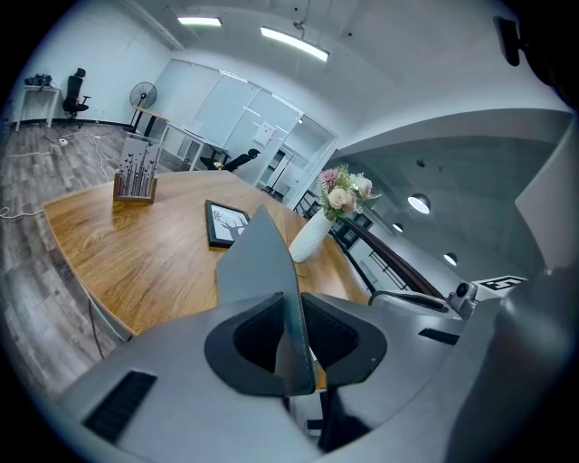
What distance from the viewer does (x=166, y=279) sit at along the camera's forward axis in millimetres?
161

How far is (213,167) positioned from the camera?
83.95 inches

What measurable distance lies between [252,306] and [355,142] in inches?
116.00

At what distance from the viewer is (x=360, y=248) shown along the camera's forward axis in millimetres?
5876

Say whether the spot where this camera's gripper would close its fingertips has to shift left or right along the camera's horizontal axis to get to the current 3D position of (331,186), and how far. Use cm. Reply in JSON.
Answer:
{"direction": "right", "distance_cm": 9.6}

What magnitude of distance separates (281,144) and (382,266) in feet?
18.771

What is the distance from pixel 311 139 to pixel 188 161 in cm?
318.0

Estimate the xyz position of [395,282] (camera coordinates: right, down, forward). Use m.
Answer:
(3.975, 2.035, 4.138)

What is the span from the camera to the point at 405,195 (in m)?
3.419

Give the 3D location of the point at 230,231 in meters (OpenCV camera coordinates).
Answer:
(-0.160, 0.008, 0.355)

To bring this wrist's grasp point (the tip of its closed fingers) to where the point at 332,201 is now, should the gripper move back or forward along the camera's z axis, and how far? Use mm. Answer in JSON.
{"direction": "forward", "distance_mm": 184}

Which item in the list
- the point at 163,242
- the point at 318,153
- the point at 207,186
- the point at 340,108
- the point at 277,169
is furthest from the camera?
the point at 277,169

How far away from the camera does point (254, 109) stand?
2439 millimetres

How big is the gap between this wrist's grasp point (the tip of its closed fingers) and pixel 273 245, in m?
0.053

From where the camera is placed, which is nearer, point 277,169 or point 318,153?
point 318,153

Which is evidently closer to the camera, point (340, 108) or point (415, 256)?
point (340, 108)

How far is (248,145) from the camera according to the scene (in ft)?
8.944

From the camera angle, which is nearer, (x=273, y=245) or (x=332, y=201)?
(x=273, y=245)

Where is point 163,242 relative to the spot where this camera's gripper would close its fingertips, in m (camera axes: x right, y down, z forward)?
(-0.245, -0.026, 0.093)

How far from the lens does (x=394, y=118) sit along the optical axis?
128.9cm

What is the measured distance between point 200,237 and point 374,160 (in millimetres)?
4769

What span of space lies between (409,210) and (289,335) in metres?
5.318

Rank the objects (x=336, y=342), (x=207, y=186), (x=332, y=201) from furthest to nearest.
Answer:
(x=207, y=186) → (x=332, y=201) → (x=336, y=342)

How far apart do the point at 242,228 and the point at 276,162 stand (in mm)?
4482

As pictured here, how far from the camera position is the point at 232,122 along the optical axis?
2492 mm

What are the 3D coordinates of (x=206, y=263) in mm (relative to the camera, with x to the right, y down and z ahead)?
(-160, 69, 237)

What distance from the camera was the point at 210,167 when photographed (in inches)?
83.83
